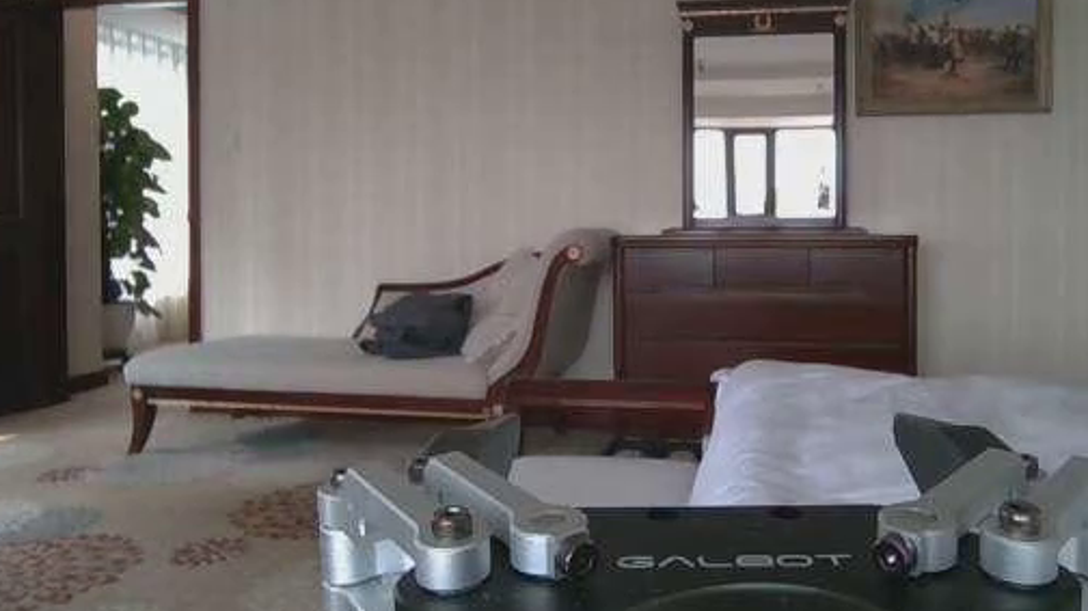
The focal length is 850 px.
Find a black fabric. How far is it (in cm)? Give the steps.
Position in the image: (422, 324)
Opposite edges: (370, 324), (469, 324)
Size in the image = 469 - 370 = 99 px
Physical size ≈ 39.9 cm
Distance from the camera = focal length * physical size / size in the image = 850 * 39.9 / 99 = 342.6 cm
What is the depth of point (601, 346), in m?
3.690
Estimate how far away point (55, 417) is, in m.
3.907
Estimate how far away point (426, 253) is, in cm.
389.9
